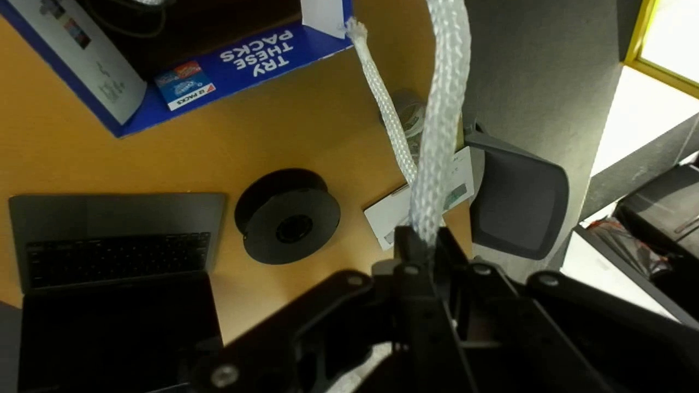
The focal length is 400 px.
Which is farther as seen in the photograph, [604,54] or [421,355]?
[604,54]

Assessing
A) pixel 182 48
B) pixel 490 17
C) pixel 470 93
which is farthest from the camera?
pixel 470 93

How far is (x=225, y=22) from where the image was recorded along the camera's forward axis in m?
0.515

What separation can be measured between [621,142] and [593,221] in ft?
4.338

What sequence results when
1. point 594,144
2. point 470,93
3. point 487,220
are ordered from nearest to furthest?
1. point 487,220
2. point 470,93
3. point 594,144

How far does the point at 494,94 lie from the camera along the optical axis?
246.0cm

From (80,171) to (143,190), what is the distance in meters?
0.093

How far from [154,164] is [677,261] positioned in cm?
534.2

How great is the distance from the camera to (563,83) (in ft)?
8.921

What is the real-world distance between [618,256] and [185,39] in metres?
5.085

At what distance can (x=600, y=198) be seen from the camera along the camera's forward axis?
4470 millimetres

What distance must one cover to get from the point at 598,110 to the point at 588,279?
2452mm

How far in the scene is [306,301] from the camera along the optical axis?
0.110 metres

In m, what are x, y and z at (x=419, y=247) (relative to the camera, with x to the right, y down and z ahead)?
(0.025, 0.018, 0.149)

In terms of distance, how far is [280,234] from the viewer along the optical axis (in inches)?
30.35

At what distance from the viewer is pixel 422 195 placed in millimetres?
155

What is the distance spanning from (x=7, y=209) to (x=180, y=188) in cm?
23.4

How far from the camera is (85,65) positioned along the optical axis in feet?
1.055

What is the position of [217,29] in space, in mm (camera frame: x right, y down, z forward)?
(-169, -213, 503)

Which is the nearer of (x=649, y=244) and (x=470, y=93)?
(x=470, y=93)

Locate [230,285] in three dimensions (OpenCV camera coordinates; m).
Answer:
(-0.276, 0.199, 0.913)

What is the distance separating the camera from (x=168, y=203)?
68.6cm

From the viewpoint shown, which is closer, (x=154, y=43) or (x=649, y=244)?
(x=154, y=43)
